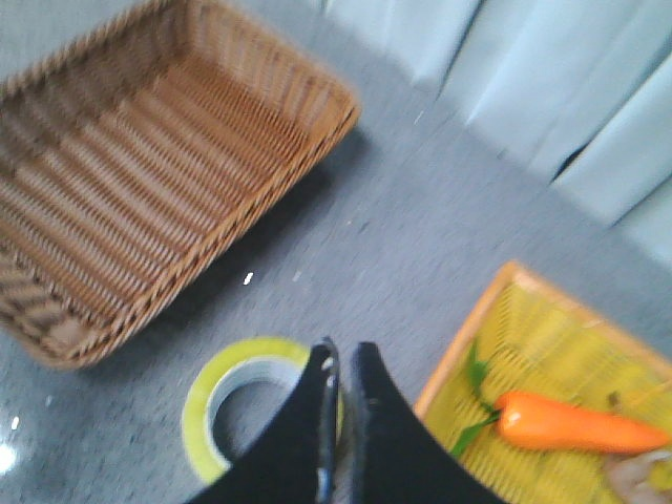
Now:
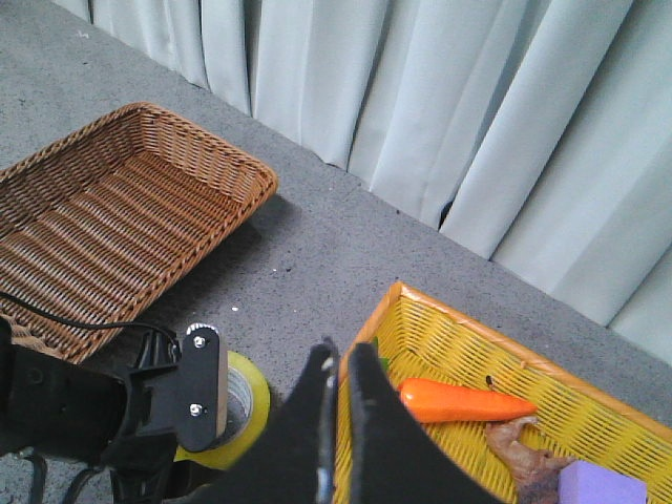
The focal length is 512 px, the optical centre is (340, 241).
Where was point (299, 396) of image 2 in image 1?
on the gripper
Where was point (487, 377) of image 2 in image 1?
[610, 395]
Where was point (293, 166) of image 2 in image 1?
[373, 83]
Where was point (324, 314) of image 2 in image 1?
[406, 288]
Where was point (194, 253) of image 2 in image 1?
[254, 205]
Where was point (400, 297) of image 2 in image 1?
[511, 284]
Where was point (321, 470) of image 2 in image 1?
on the gripper
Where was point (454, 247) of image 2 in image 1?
[569, 207]
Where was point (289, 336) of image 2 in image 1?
[362, 314]
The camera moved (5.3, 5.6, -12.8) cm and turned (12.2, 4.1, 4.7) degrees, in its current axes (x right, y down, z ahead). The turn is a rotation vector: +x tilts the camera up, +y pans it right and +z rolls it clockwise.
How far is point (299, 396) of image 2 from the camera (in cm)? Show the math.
In image 1: it moves with the camera, so can't triangulate
Depth by eye ~ 8.8 cm
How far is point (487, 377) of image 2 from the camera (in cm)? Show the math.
In image 1: (610, 395)
Lens distortion: small
Without the rotation = (610, 395) rotated by (-12.2, -4.1, -4.7) degrees = (602, 492)
Parallax in x = 602 - 487 = 115 px
Pixels from centre = 602 - 340 = 262 px
Depth = (focal length * move right - pixels from centre * move ahead) / parallax = (512 * 5.3 - 262 * (-12.8)) / 115 = (2713.6 - (-3353.6)) / 115 = 6067.2 / 115 = 52.8 cm
